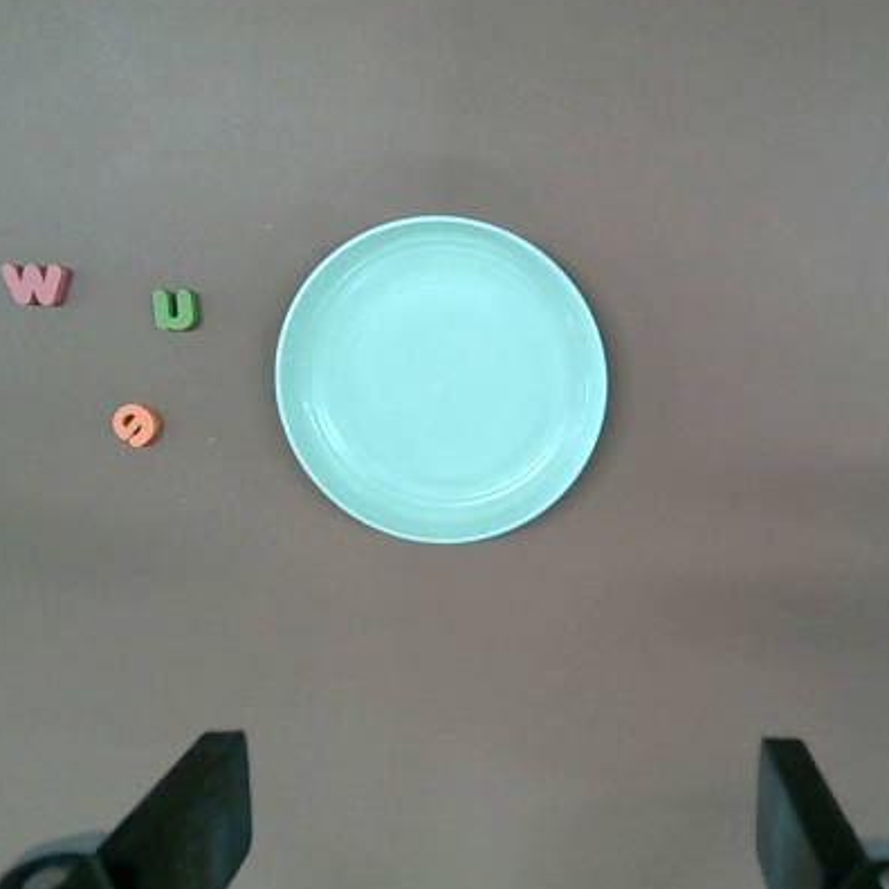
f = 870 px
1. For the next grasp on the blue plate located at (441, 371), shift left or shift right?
Left.
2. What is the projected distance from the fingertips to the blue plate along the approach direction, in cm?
~38.7 cm.
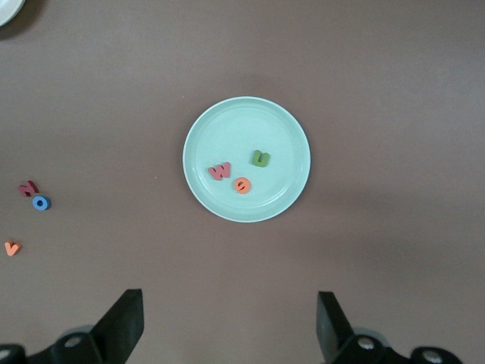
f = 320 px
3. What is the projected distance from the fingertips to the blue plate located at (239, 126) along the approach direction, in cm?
~35.4 cm.
